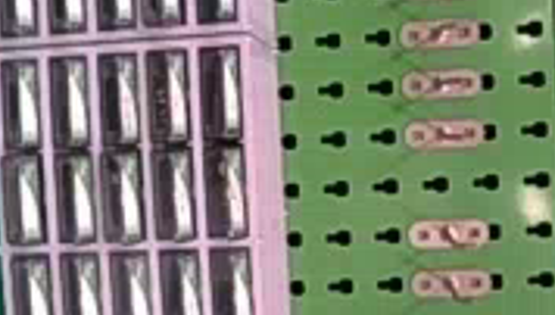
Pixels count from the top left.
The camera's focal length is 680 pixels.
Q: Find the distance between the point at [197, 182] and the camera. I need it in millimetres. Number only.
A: 545
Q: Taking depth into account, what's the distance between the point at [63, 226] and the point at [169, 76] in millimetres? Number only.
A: 153
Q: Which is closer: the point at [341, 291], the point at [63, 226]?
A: point at [63, 226]
